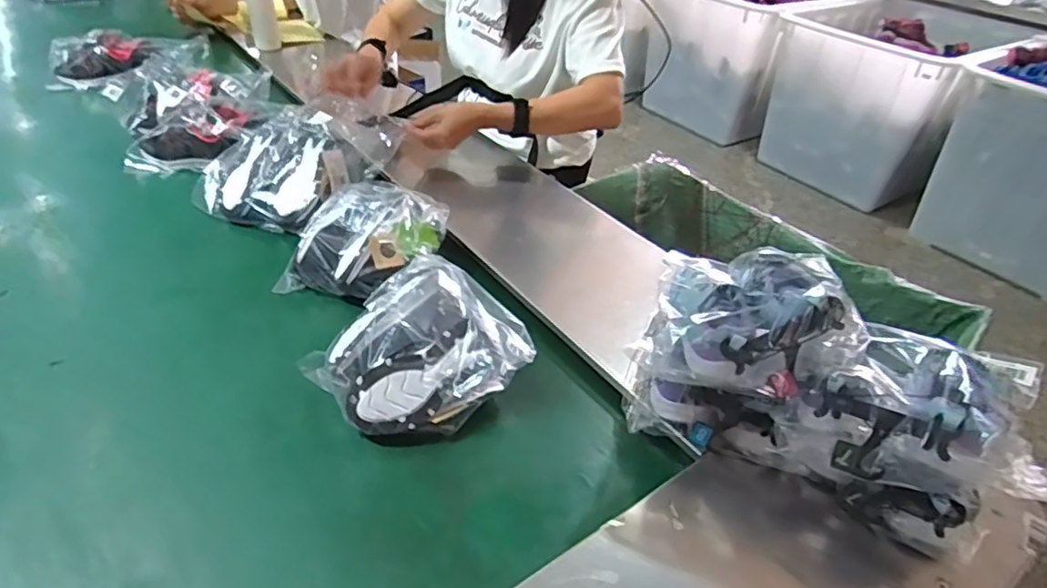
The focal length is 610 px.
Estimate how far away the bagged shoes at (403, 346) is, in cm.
68.9
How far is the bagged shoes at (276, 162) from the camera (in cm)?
98.9
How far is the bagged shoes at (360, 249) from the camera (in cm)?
84.7
